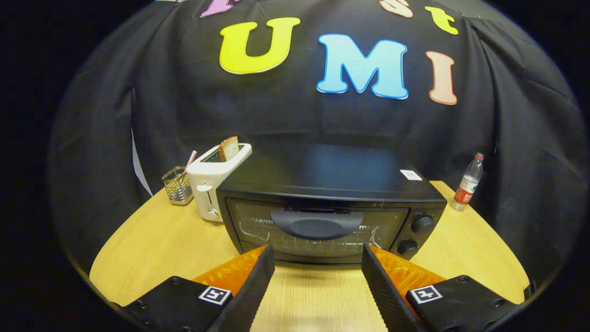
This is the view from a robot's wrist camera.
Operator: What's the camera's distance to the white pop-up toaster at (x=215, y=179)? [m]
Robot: 0.326
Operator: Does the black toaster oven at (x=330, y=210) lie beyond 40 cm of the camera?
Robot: Nope.
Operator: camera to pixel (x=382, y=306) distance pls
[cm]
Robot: 6.9
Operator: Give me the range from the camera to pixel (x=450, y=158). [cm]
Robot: 66.4
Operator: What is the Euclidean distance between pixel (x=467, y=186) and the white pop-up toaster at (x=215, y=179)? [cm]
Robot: 62.6
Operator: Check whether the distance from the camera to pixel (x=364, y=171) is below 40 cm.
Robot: Yep.
